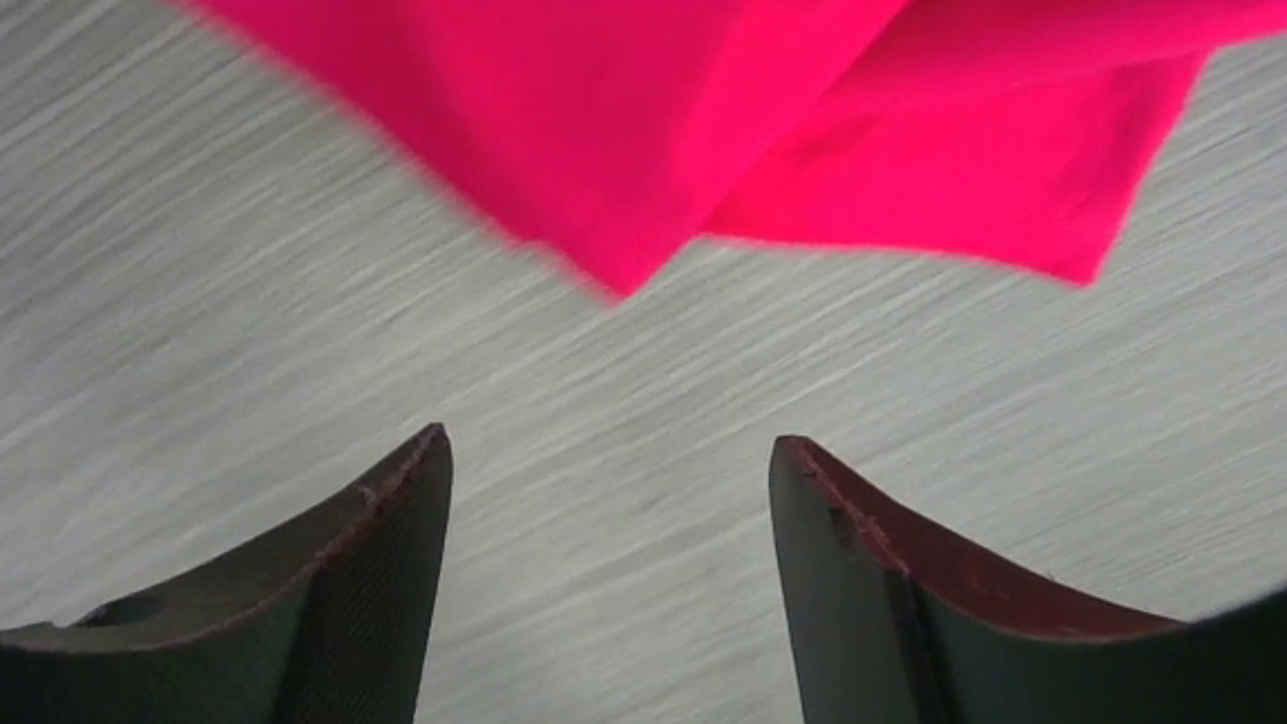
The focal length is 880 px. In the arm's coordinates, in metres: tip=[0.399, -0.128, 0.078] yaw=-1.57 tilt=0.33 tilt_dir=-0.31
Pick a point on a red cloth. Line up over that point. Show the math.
Red cloth: pixel (894, 21)
Where the gripper would land: (589, 265)
Error right in the image ≈ 0.056 m
Error up in the image ≈ 0.059 m
Image right, in the arm's axes = (cos(yaw), sin(yaw)) = (cos(-1.57), sin(-1.57)) = (0.001, -1.000)
Image up, in the arm's axes = (-sin(yaw), cos(yaw)) = (1.000, 0.001)
Move = error right × image right + error up × image up = 0.056 × (0.001, -1.000) + 0.059 × (1.000, 0.001) = (0.059, -0.056) m
New position = tip + move = (0.399, -0.128) + (0.059, -0.056) = (0.458, -0.184) m
Distance to move = √(0.059² + (-0.056)²) = 0.081 m
Lined up to begin with (within 0.02 m)? 0.081 ≥ 0.02, so no
